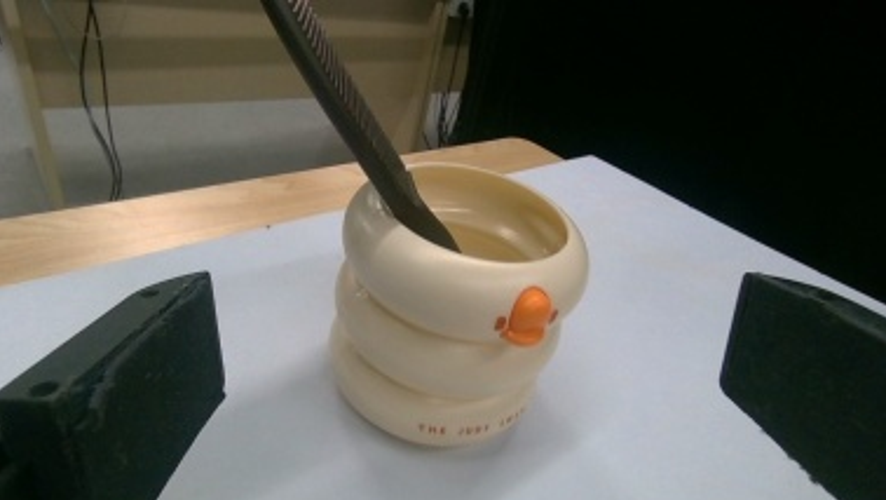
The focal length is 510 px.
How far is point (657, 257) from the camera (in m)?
0.415
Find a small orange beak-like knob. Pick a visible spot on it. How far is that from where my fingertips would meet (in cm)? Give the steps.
Where the fingertips would meet: at (462, 290), depth ≈ 11.2 cm
Small orange beak-like knob: at (526, 315), depth ≈ 17.7 cm
Forward = object depth - fingertip depth = 17.7 - 11.2 = 6.5 cm
Right of the fingertips ≈ 2.8 cm
Down from the fingertips ≈ 1.0 cm
Straight-line distance = sqrt(forward^2 + right^2 + down^2) = sqrt(6.5^2 + 2.8^2 + 1.0^2) = 7.1 cm
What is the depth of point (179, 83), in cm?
134.0
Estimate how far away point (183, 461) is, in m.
0.206
